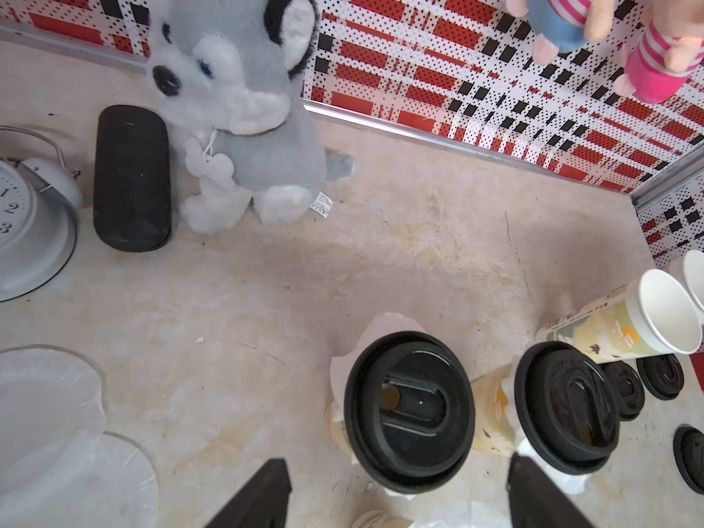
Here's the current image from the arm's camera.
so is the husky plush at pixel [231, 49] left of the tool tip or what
yes

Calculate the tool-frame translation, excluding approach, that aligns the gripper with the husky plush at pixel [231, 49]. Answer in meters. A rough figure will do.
left 0.12 meters, up 0.12 meters

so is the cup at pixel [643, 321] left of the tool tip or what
no

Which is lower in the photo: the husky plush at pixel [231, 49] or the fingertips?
the fingertips

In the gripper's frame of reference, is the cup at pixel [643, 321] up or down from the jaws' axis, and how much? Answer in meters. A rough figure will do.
down 0.09 meters

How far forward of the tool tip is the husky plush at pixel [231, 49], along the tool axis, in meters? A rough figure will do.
approximately 0.21 meters

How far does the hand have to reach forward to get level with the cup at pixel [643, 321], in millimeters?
approximately 219 millimeters

